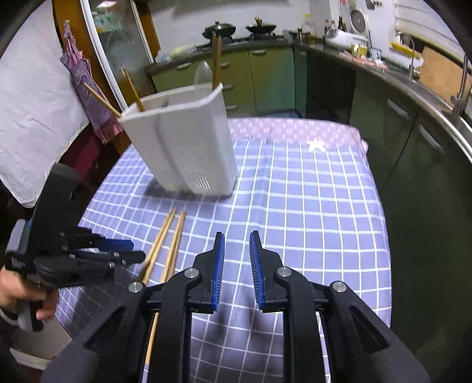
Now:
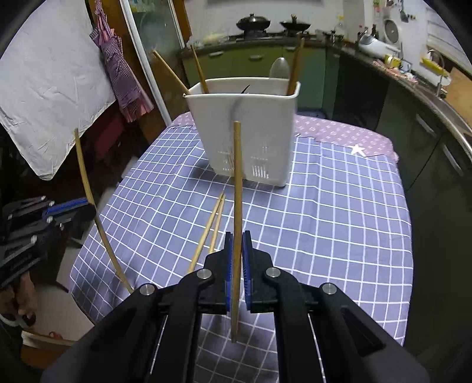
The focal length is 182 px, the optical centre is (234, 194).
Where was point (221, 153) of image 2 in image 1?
[164, 169]
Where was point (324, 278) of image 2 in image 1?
hidden
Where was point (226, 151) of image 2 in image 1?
[166, 167]
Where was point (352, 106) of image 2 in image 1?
[323, 101]
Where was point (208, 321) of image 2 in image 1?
hidden
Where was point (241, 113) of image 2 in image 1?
[164, 129]
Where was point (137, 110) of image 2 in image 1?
[110, 130]
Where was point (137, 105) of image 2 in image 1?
[109, 125]
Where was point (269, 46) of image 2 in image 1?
[235, 52]
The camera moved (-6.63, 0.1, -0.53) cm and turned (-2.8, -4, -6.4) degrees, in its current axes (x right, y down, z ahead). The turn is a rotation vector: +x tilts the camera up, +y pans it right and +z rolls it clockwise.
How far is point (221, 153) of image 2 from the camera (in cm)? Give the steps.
Match in image 1: (164, 169)
Lens distortion: too large to triangulate
Depth ~ 27.3 cm
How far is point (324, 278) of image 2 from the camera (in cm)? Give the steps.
Match in image 1: hidden, so can't triangulate
Depth ~ 19.3 cm
